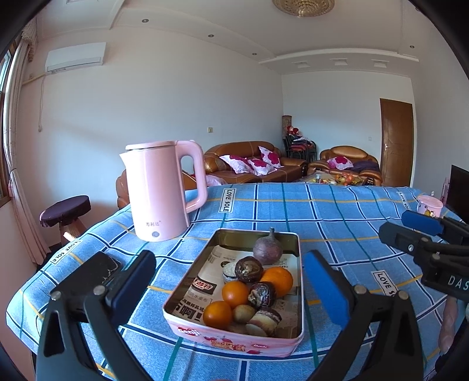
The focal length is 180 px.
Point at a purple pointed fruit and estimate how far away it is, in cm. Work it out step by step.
Pixel: (267, 249)
Endpoints: (259, 237), (278, 260)
Apparent span = sqrt((278 - 259)^2 + (260 - 237)^2) = 30 px
True span ≈ 4.9 cm
Depth = focal length * true span / apparent span = 180 * 4.9 / 30 = 29.4 cm
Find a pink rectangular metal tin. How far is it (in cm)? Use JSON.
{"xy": [234, 340], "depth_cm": 13.2}
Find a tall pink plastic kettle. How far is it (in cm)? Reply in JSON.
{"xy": [160, 190], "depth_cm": 35.4}
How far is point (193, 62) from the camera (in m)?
2.194
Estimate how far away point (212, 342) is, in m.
0.145
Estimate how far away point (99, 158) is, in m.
1.669
